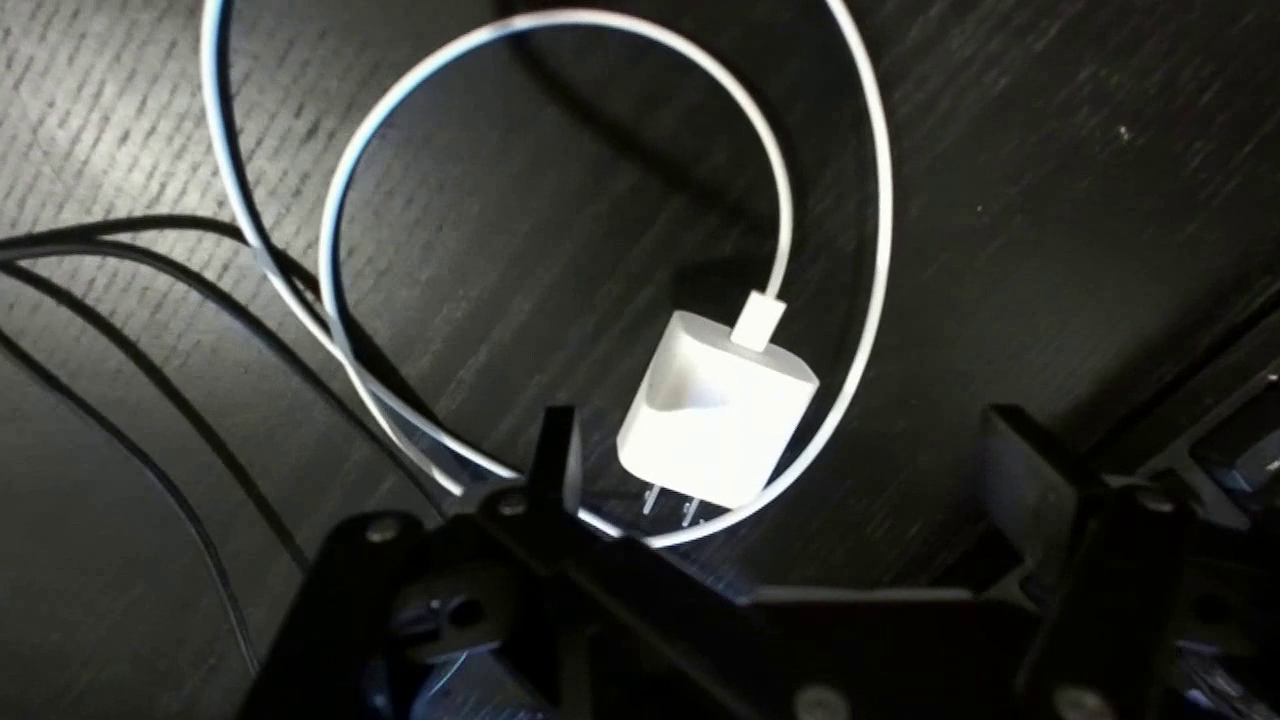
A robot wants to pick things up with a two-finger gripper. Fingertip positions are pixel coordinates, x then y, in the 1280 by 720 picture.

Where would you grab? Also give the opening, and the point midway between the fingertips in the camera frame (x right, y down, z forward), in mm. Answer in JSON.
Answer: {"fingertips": [[635, 491], [808, 253]], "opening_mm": 88, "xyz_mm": [22, 5, 214]}

